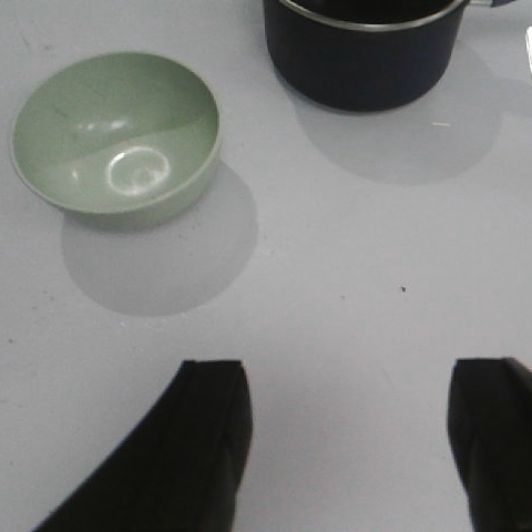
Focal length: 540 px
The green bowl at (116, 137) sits 43.1 cm from the camera.
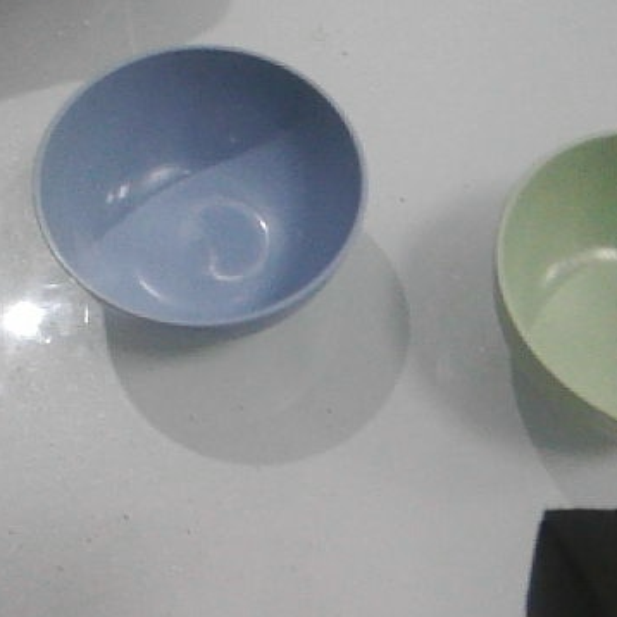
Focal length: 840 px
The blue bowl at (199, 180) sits 40.4 cm from the camera.
